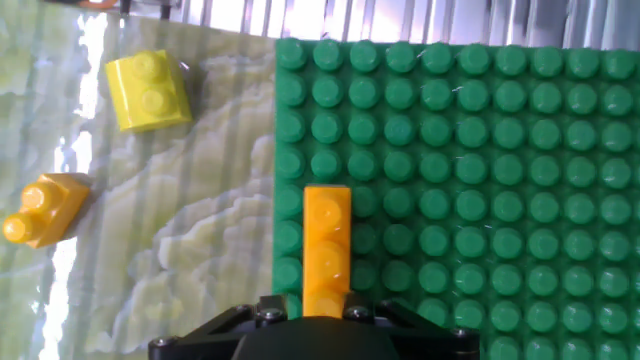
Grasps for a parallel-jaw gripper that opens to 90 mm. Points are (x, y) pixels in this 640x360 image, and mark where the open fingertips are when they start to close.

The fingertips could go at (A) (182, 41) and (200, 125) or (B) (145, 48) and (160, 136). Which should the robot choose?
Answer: B

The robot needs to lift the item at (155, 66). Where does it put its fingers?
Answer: [[141, 45], [165, 135]]

